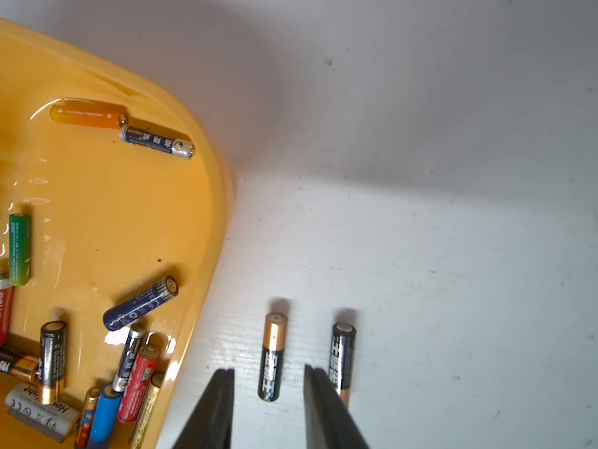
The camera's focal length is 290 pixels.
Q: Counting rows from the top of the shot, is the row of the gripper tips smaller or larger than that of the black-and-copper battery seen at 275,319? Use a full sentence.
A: The row number is larger for the gripper tips.
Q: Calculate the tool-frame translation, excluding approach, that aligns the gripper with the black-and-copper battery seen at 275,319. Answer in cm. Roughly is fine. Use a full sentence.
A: In the gripper's frame, pointing the fingers straight at the black-and-copper battery seen at 275,319 calls for a shift of 1 cm right and 4 cm down.
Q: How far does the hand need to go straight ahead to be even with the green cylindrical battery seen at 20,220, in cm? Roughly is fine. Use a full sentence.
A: Along the gripper's pointing direction, the green cylindrical battery seen at 20,220 lies ahead of the fingertips by 10 cm.
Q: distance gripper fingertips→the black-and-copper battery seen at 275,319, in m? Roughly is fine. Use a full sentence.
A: The Euclidean distance from the gripper fingertips to the black-and-copper battery seen at 275,319 is 0.08 m.
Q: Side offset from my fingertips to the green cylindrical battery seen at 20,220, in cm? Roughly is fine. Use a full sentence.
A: To be in line with the green cylindrical battery seen at 20,220, the fingertips should slide 16 cm left.
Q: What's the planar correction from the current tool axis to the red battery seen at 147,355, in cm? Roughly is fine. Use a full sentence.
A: The sideways and vertical offset from the gripper's axis to the red battery seen at 147,355 is 7 cm left and 7 cm down.
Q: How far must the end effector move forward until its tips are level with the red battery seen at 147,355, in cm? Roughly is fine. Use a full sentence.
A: The axial distance from the jaws to the red battery seen at 147,355 is 6 cm.
